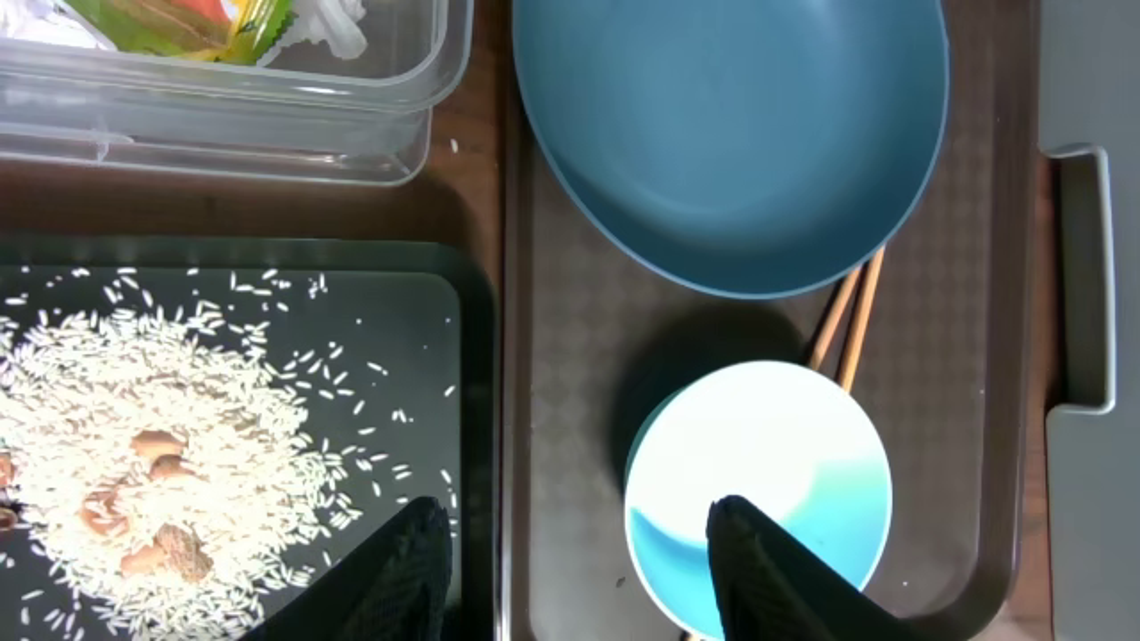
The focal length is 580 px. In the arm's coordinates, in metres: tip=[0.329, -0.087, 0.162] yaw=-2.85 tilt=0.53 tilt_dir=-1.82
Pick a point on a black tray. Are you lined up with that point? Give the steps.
Black tray: pixel (357, 305)
Going straight down, the gripper lands at: (462, 394)
Error right in the picture ≈ -0.044 m
Error up in the picture ≈ 0.038 m
Picture right, in the arm's axes = (cos(yaw), sin(yaw)) = (cos(-2.85), sin(-2.85)) = (-0.958, -0.287)
Picture up, in the arm's axes = (-sin(yaw), cos(yaw)) = (0.287, -0.958)
Move = error right × picture right + error up × picture up = -0.044 × (-0.958, -0.287) + 0.038 × (0.287, -0.958) = (0.053, -0.024) m
Goal = tip + move = (0.329, -0.087) + (0.053, -0.024) = (0.382, -0.111) m
Length of the move = √(0.053² + (-0.024)²) = 0.058 m
Lined up (within 0.02 m)? 0.058 ≥ 0.02, so no
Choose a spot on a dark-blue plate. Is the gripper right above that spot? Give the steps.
Dark-blue plate: pixel (731, 123)
Going straight down, the gripper lands at: (462, 394)
Error right in the picture ≈ 0.129 m
Error up in the picture ≈ 0.130 m
Picture right, in the arm's axes = (cos(yaw), sin(yaw)) = (cos(-2.85), sin(-2.85)) = (-0.958, -0.287)
Picture up, in the arm's axes = (-sin(yaw), cos(yaw)) = (0.287, -0.958)
Move = error right × picture right + error up × picture up = 0.129 × (-0.958, -0.287) + 0.130 × (0.287, -0.958) = (-0.086, -0.162) m
Goal = tip + move = (0.329, -0.087) + (-0.086, -0.162) = (0.243, -0.249) m
Length of the move = √((-0.086)² + (-0.162)²) = 0.183 m
Lined up (within 0.02 m)? 0.183 ≥ 0.02, so no
